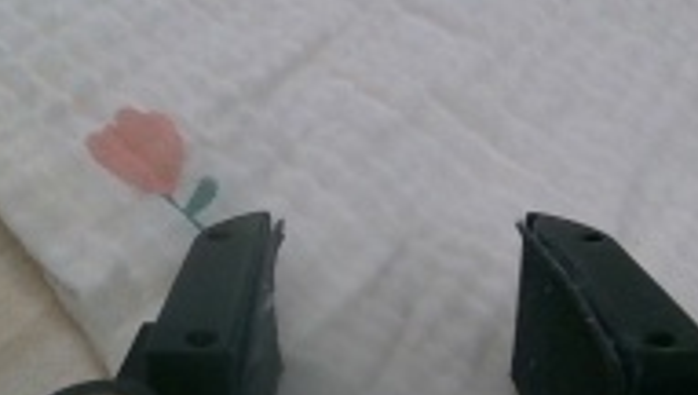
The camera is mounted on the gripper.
> Give me the depth of the cloth at (568, 27).
roughly 16.2 centimetres
> Say the depth of the spot at pixel (38, 111).
roughly 12.4 centimetres
> Estimate the distance from the camera to the spot at pixel (604, 133).
roughly 14.0 centimetres
> Range to the spot at pixel (213, 257)?
roughly 8.5 centimetres
